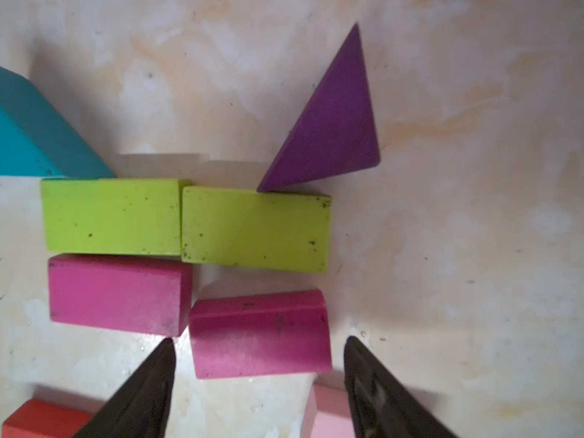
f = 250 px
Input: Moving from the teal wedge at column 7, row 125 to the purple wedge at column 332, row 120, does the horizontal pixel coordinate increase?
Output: yes
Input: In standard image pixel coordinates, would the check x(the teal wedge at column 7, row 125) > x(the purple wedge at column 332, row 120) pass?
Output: no
